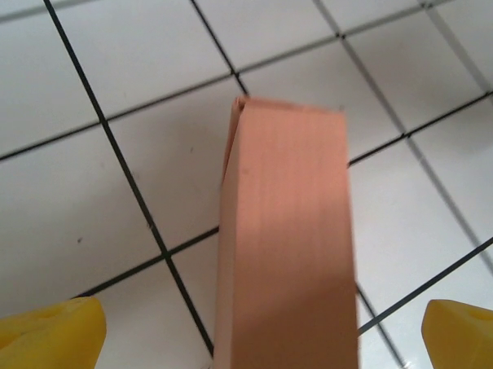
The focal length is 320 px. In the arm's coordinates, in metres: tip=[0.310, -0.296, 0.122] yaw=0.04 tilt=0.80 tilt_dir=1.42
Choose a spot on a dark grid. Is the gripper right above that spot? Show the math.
Dark grid: at (490, 94)
Spot straight below the gripper: (258, 313)
Error right in the picture ≈ 0.222 m
Error up in the picture ≈ 0.177 m
Picture right, in the arm's axes = (cos(yaw), sin(yaw)) = (cos(0.04), sin(0.04)) = (0.999, 0.040)
Picture up, in the arm's axes = (-sin(yaw), cos(yaw)) = (-0.040, 0.999)
Move = error right * picture right + error up * picture up = 0.222 * (0.999, 0.040) + 0.177 * (-0.040, 0.999) = (0.215, 0.186) m
Target = tip + move = (0.310, -0.296) + (0.215, 0.186) = (0.525, -0.110) m
Distance to move = sqrt(0.215^2 + 0.186^2) = 0.284 m
Lined up (within 0.02 m)? 0.284 >= 0.02, so no
